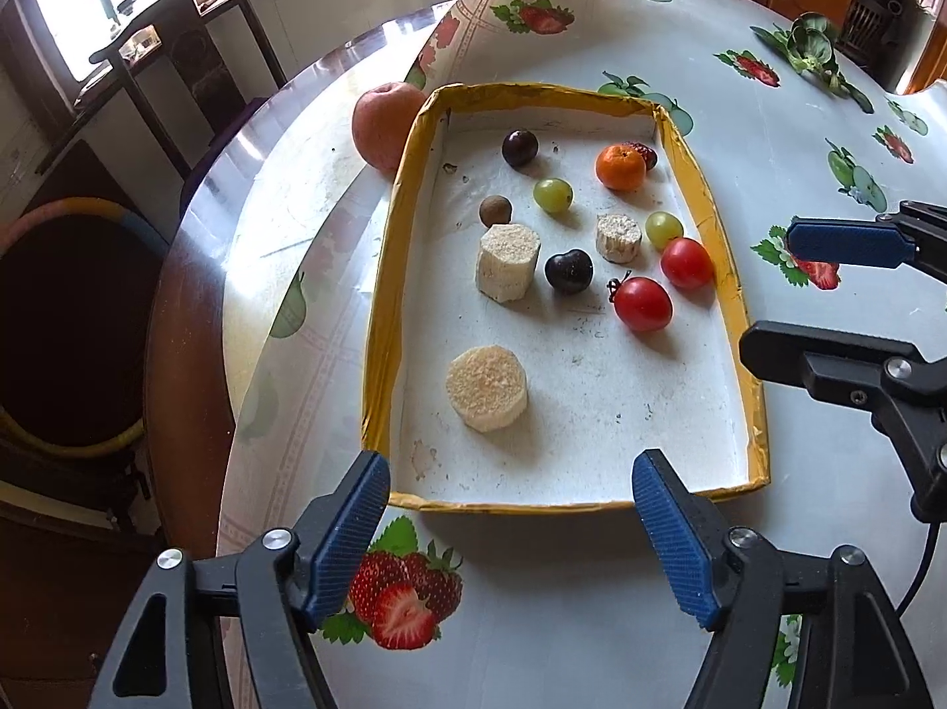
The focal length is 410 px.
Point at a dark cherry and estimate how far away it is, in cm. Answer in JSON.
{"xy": [567, 271], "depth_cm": 22.3}
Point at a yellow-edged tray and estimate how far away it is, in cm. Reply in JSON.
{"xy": [397, 284], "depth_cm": 21.2}
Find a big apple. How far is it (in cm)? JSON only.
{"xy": [381, 126], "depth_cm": 25.8}
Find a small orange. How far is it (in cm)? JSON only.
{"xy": [619, 165], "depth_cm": 25.4}
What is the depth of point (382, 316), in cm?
19.2
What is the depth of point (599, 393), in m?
0.213
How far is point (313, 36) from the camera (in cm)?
84.9
